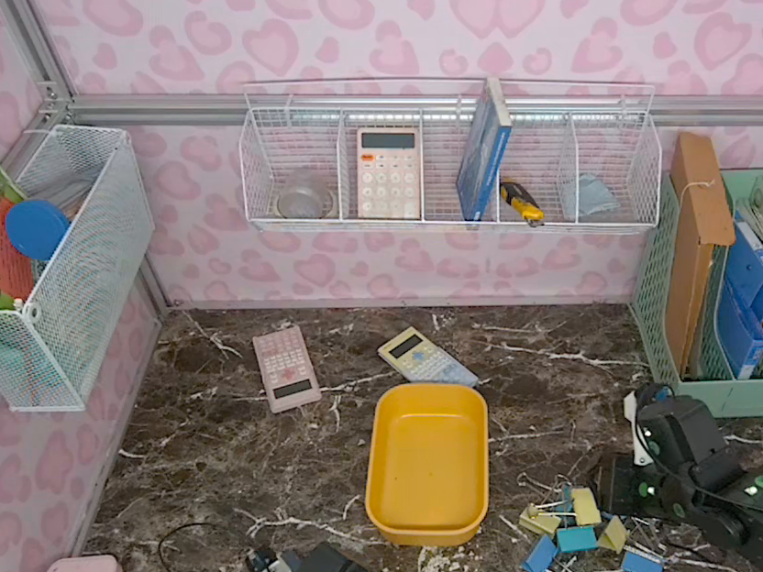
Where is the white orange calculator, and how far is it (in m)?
(388, 179), 0.963 m
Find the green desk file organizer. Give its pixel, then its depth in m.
(759, 292), 0.975 m
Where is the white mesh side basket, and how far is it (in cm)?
(99, 179), 83.7 cm
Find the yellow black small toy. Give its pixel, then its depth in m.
(513, 192), 0.980 m
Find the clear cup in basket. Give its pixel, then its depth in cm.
(295, 203), 98.0 cm
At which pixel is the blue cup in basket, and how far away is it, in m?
(586, 196), 1.034 m
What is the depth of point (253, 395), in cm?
110.8
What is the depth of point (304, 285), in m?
1.25
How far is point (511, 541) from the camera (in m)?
0.94
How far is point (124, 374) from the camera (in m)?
1.17
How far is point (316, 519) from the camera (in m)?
0.97
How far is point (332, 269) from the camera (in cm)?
122.5
